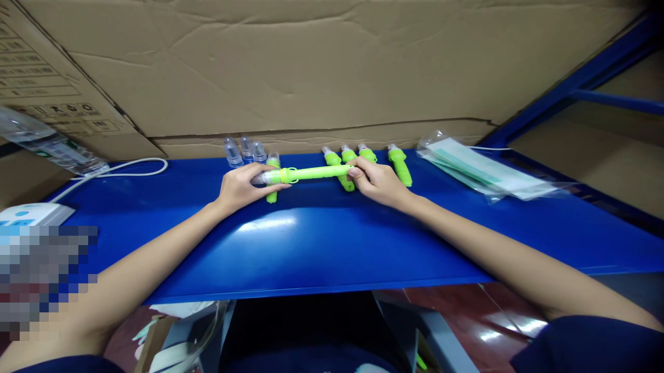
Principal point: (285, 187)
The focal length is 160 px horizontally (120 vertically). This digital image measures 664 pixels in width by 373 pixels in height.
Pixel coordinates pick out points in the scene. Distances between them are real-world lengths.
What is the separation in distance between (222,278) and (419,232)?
1.043 ft

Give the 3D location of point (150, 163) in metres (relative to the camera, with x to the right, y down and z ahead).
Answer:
(-0.350, -0.081, 0.425)

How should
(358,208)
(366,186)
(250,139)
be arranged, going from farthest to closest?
(250,139), (358,208), (366,186)

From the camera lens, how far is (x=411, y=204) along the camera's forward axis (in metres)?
0.236

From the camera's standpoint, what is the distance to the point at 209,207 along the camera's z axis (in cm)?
27.0

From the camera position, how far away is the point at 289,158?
454mm

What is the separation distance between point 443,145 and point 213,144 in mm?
589

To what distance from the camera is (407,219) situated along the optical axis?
0.941ft

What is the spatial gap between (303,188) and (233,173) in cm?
15.4

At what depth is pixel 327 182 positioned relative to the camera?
0.362 m

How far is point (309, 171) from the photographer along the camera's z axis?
10.63 inches

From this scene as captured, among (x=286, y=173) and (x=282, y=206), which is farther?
(x=282, y=206)

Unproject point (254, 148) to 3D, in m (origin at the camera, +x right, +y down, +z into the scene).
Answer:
(-0.074, -0.121, 0.389)

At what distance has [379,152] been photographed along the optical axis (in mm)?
475

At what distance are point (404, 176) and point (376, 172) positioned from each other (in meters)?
0.167

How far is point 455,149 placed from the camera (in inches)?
15.55

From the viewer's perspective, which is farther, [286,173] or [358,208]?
[358,208]

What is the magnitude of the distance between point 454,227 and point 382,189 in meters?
0.106

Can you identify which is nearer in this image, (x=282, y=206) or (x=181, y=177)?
(x=282, y=206)

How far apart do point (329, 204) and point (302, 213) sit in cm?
6.0

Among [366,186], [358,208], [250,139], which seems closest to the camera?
[366,186]

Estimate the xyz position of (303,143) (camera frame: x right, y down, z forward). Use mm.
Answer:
(46, -154, 438)

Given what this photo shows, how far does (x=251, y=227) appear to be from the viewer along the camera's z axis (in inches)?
11.44
